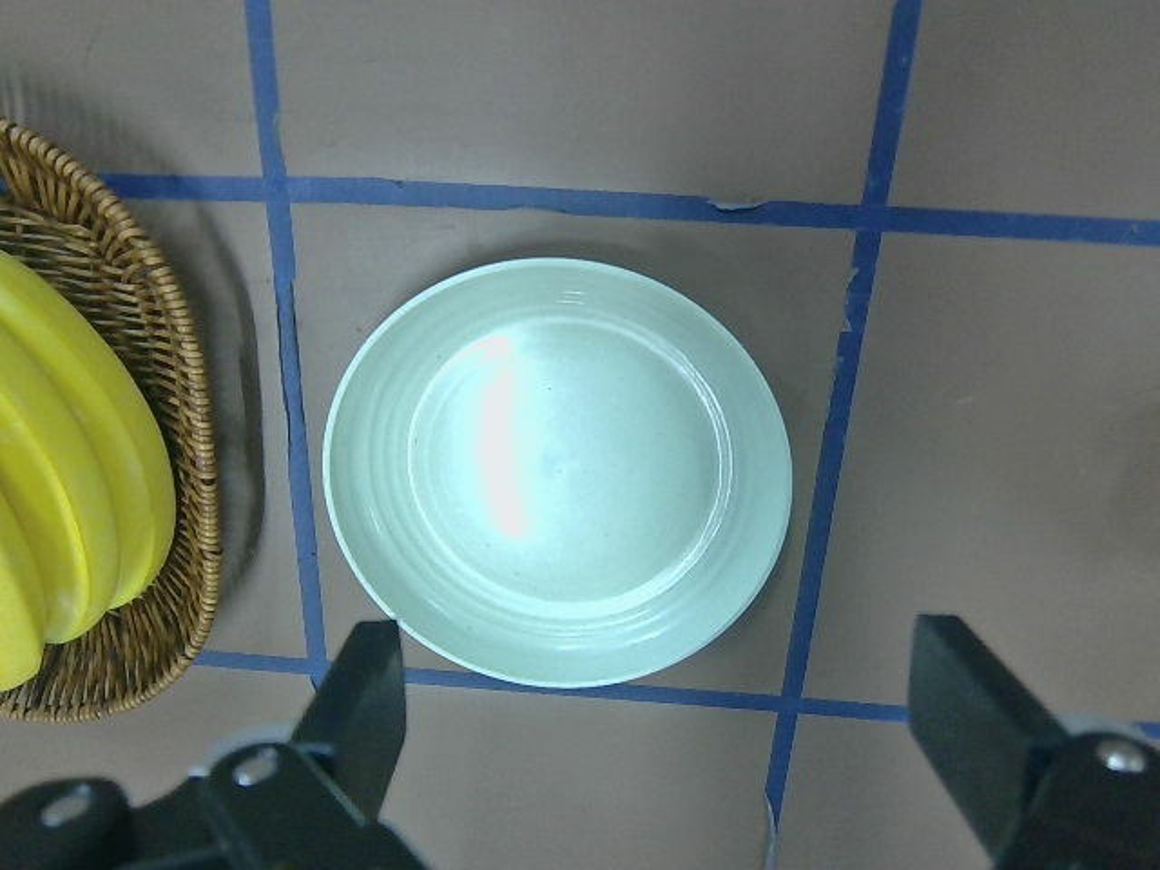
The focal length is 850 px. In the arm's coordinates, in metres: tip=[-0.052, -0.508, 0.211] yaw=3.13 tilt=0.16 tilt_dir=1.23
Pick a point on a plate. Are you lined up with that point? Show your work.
Plate: pixel (557, 444)
Where the gripper would land: (656, 356)
Error right in the picture ≈ -0.043 m
Error up in the picture ≈ -0.040 m
Picture right, in the arm's axes = (cos(yaw), sin(yaw)) = (cos(3.13), sin(3.13)) = (-1.000, 0.012)
Picture up, in the arm's axes = (-sin(yaw), cos(yaw)) = (-0.012, -1.000)
Move = error right × picture right + error up × picture up = -0.043 × (-1.000, 0.012) + (-0.040) × (-0.012, -1.000) = (0.043, 0.039) m
New position = tip + move = (-0.052, -0.508) + (0.043, 0.039) = (-0.009, -0.469) m
Distance to move = √(0.043² + 0.039²) = 0.058 m
Lined up (within 0.02 m)? 0.058 ≥ 0.02, so no
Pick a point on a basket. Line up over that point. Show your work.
Basket: pixel (66, 225)
Where the gripper would land: (656, 356)
Error right in the picture ≈ -0.239 m
Error up in the picture ≈ 0.056 m
Picture right, in the arm's axes = (cos(yaw), sin(yaw)) = (cos(3.13), sin(3.13)) = (-1.000, 0.012)
Picture up, in the arm's axes = (-sin(yaw), cos(yaw)) = (-0.012, -1.000)
Move = error right × picture right + error up × picture up = -0.239 × (-1.000, 0.012) + 0.056 × (-0.012, -1.000) = (0.238, -0.059) m
New position = tip + move = (-0.052, -0.508) + (0.238, -0.059) = (0.186, -0.567) m
Distance to move = √(0.238² + (-0.059)²) = 0.245 m
Lined up before the move (within 0.02 m)? 0.245 ≥ 0.02, so no
